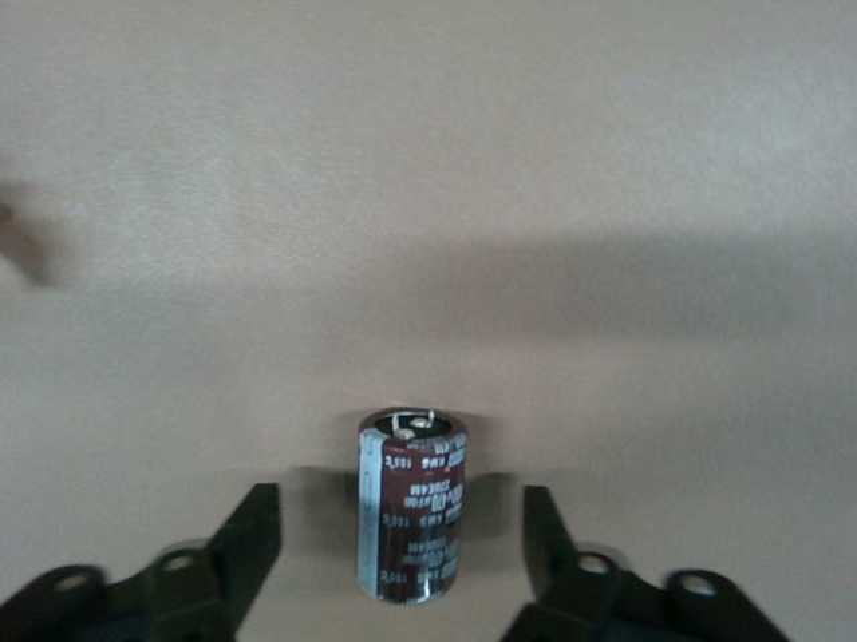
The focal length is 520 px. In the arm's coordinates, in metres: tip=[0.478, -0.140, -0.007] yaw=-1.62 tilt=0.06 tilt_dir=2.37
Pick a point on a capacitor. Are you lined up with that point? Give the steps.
Capacitor: pixel (413, 508)
Spot straight below the gripper: (400, 522)
Gap right in the picture ≈ 0.007 m
Gap up in the picture ≈ 0.018 m
Picture right, in the arm's axes = (cos(yaw), sin(yaw)) = (cos(-1.62), sin(-1.62)) = (-0.049, -0.999)
Picture up, in the arm's axes = (-sin(yaw), cos(yaw)) = (0.999, -0.049)
Move = gap right * picture right + gap up * picture up = 0.007 * (-0.049, -0.999) + 0.018 * (0.999, -0.049) = (0.018, -0.008) m
Target = tip + move = (0.478, -0.140) + (0.018, -0.008) = (0.496, -0.148) m
Length of the move = sqrt(0.018^2 + (-0.008)^2) = 0.01970 m
Lined up (within 0.02 m)? 0.01970 < 0.02, so yes
